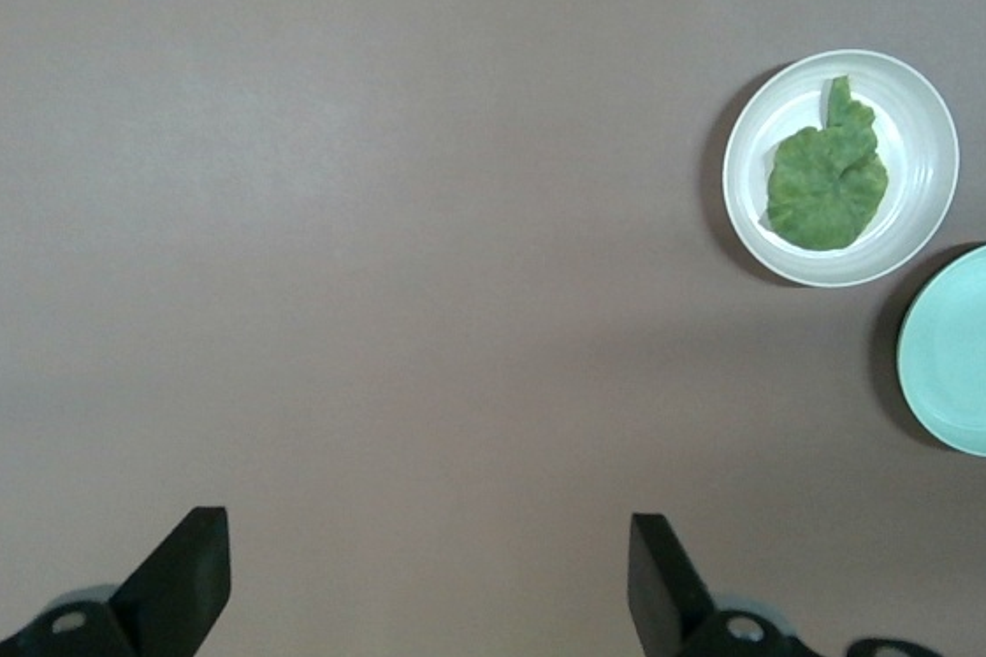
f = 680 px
- If the camera wanted to lean toward the green lettuce, which way would it lean, left or right?
= right
- If I flick the green lettuce sideways toward whichever left-or-right border of the image is closest, does it go right or left?
= right
- Sharing only one half of the picture, left or right, which half would mostly show the blue plate @ column 965, row 332?
= right
